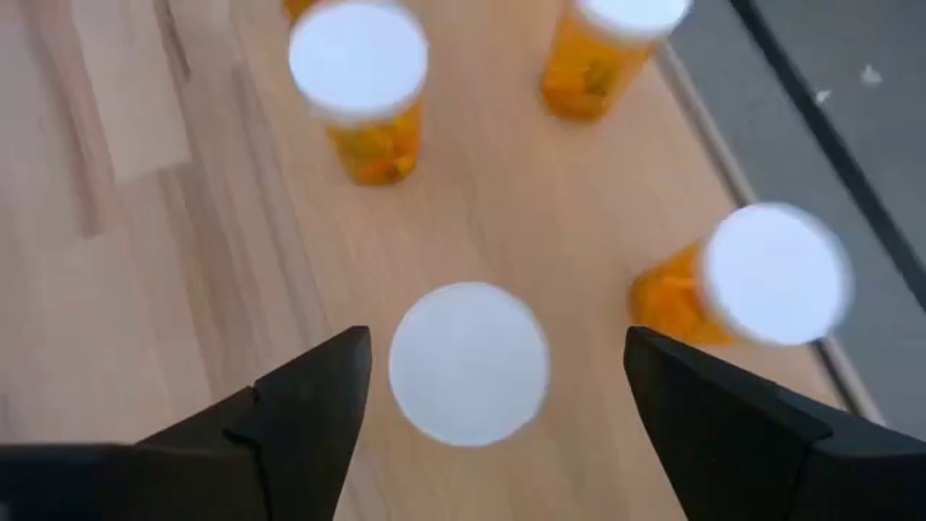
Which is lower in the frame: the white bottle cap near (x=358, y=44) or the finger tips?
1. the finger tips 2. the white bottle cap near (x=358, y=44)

1

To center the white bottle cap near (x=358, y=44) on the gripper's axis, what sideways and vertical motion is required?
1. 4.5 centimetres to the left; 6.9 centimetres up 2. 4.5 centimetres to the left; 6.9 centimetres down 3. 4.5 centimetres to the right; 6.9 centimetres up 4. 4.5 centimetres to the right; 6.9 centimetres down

1

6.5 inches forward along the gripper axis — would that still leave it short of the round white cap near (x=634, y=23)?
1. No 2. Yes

1

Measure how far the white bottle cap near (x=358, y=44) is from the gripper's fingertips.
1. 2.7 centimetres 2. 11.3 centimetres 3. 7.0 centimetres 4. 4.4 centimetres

2

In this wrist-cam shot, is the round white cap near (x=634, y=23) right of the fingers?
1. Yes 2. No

1

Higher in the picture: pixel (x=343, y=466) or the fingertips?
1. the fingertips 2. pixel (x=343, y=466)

1

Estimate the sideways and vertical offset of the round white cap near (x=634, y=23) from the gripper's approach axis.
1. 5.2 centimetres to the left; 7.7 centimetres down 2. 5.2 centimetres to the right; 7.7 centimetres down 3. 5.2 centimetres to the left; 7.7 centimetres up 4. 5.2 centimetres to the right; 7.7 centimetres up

4

